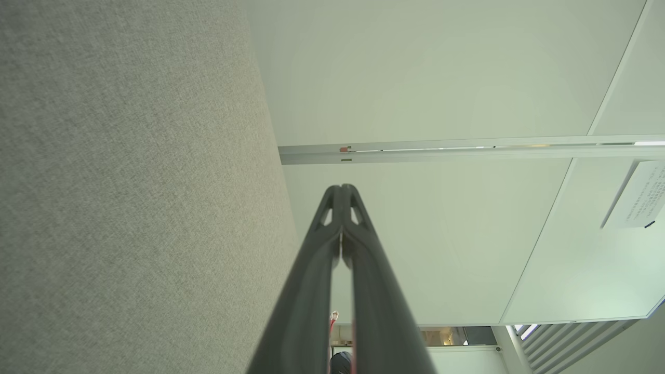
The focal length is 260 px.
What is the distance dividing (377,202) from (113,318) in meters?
0.814

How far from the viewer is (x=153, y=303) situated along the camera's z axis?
0.600ft

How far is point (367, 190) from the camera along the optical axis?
2.910 ft

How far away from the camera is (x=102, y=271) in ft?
0.482

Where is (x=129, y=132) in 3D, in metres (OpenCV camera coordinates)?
(-0.135, -0.030, 0.163)

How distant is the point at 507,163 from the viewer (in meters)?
0.775

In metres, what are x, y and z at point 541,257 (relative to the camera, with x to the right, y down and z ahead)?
(0.814, 0.312, 0.959)

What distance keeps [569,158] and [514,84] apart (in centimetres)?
31.6

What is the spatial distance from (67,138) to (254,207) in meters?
0.235

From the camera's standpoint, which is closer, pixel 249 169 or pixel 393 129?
pixel 249 169

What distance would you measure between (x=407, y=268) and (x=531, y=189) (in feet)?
1.806

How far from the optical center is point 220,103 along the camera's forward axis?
27.0cm

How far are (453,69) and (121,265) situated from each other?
29.50 inches

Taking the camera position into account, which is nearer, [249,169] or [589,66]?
[249,169]

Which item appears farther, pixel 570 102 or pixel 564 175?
pixel 564 175

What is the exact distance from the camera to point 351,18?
0.613 meters

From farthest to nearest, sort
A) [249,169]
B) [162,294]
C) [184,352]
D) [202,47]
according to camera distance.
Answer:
[249,169]
[202,47]
[184,352]
[162,294]

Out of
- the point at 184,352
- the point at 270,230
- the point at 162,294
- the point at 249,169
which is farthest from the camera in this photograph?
the point at 270,230

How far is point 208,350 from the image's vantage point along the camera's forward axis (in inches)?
9.66

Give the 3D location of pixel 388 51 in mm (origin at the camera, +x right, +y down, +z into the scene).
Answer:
(142, -324, 645)

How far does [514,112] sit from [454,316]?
102.9 cm

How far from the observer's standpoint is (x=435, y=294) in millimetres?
1143

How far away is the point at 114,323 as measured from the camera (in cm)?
15.4
